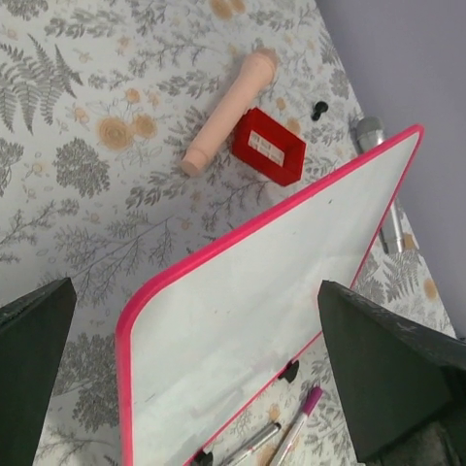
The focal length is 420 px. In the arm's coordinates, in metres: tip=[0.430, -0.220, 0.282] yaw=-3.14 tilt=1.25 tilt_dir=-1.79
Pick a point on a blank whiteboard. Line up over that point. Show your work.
Blank whiteboard: at (219, 320)
Spot straight below the gripper: (132, 307)
Gap right in the image ~ 0.082 m
Gap up in the image ~ 0.004 m
Image right, in the arm's axes = (cos(yaw), sin(yaw)) = (cos(-3.14), sin(-3.14)) = (-1.000, -0.002)
Image up, in the arm's axes = (-sin(yaw), cos(yaw)) = (0.002, -1.000)
Move = gap right * image right + gap up * image up = 0.082 * (-1.000, -0.002) + 0.004 * (0.002, -1.000) = (-0.082, -0.004) m
New position = tip + move = (0.430, -0.220) + (-0.082, -0.004) = (0.348, -0.224) m
Length of the move = sqrt((-0.082)**2 + (-0.004)**2) = 0.082 m
Lined up to begin with (within 0.02 m)? 0.082 >= 0.02, so no
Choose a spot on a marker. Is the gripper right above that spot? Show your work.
Marker: at (314, 397)
Spot straight below the gripper: (132, 307)
Gap right in the image ~ 0.349 m
Gap up in the image ~ -0.057 m
Image right, in the arm's axes = (cos(yaw), sin(yaw)) = (cos(-3.14), sin(-3.14)) = (-1.000, -0.002)
Image up, in the arm's axes = (-sin(yaw), cos(yaw)) = (0.002, -1.000)
Move = gap right * image right + gap up * image up = 0.349 * (-1.000, -0.002) + (-0.057) * (0.002, -1.000) = (-0.349, 0.056) m
New position = tip + move = (0.430, -0.220) + (-0.349, 0.056) = (0.081, -0.164) m
Length of the move = sqrt((-0.349)**2 + 0.056**2) = 0.353 m
Lined up (within 0.02 m)? 0.353 >= 0.02, so no
